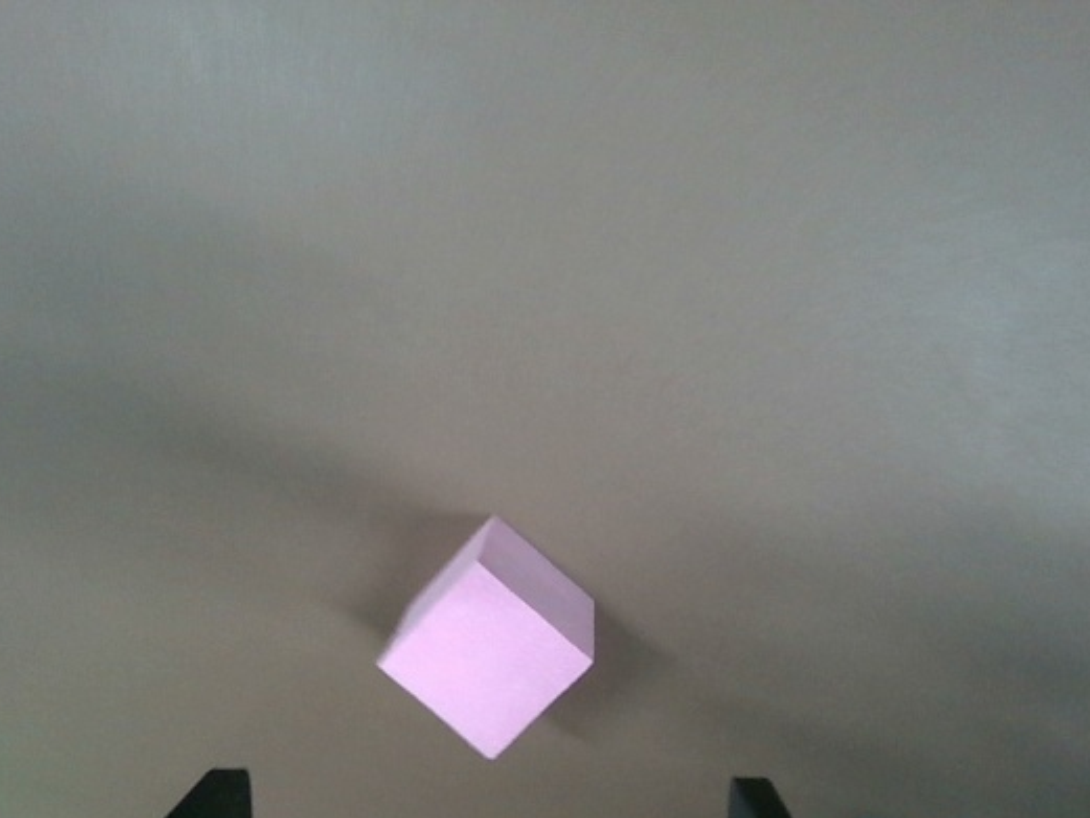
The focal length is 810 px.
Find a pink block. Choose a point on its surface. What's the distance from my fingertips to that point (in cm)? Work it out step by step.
Where the fingertips would meet: at (491, 817), depth ~ 16.4 cm
Pink block: at (496, 637), depth ~ 30.5 cm
Forward = object depth - fingertip depth = 30.5 - 16.4 = 14.1 cm
Right of the fingertips ~ -0.7 cm
Down from the fingertips ~ -1.5 cm
Straight-line distance = sqrt(forward**2 + right**2 + down**2) = sqrt(14.1**2 + (-0.7)**2 + (-1.5)**2) = 14.2 cm
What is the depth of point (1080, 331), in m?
0.32
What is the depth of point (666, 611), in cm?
36.7
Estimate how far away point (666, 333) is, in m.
0.34
